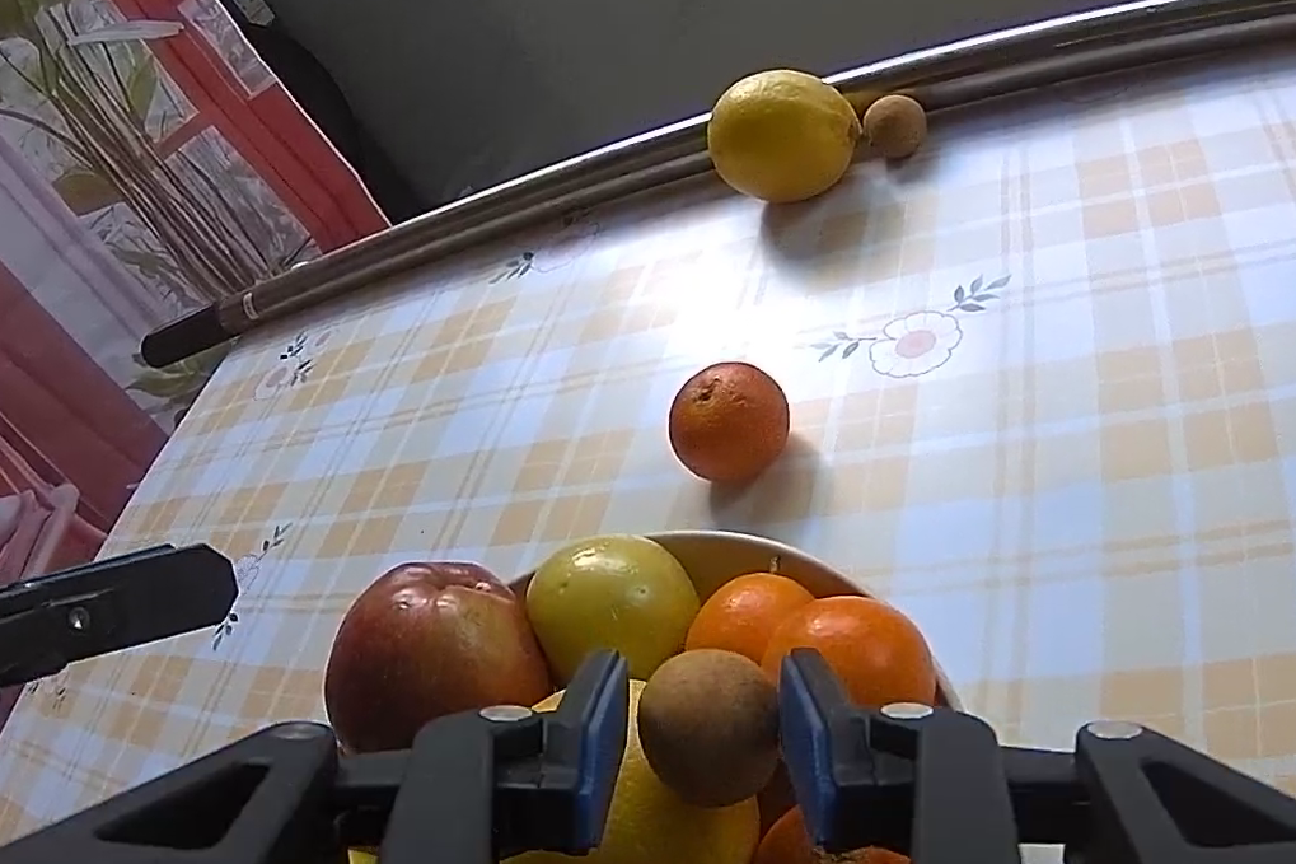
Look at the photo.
1. Which side border of the image, right or left, has less space between it and the tangerine at column 879, row 655?
[A] left
[B] right
B
2. In 'the small brown fruit at column 710, row 708 is ___ the camera than the tangerine at column 879, row 655', which phrase, farther from or closer to, would make the sentence right?
[A] farther from
[B] closer to
B
3. Which of the lemon at column 780, row 134 or the tangerine at column 879, row 655 sits with a smaller gap to the image's lower border?
[A] the tangerine
[B] the lemon
A
4. In 'the small brown fruit at column 710, row 708 is ___ the camera than the lemon at column 780, row 134', which phrase, farther from or closer to, would make the sentence right?
[A] farther from
[B] closer to
B
